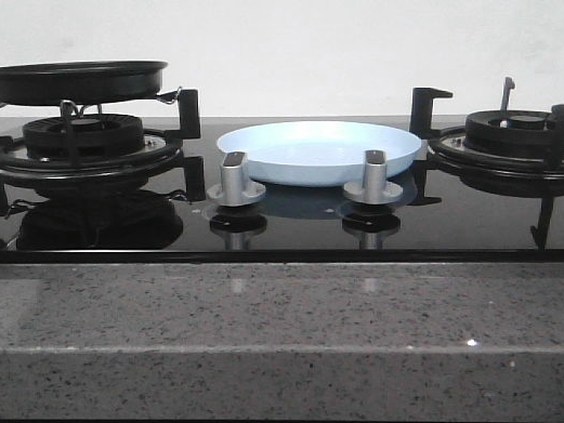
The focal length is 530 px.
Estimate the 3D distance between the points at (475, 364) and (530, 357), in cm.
2.4
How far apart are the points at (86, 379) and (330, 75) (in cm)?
63.1
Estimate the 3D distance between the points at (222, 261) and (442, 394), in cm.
14.4
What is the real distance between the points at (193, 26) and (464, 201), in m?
0.479
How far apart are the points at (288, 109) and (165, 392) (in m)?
0.612
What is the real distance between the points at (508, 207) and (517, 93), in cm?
17.1
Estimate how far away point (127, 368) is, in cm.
23.8
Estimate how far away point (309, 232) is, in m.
0.860
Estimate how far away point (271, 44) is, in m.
0.754
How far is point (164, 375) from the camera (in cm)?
23.9
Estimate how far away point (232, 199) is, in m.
0.351
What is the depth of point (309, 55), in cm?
75.5
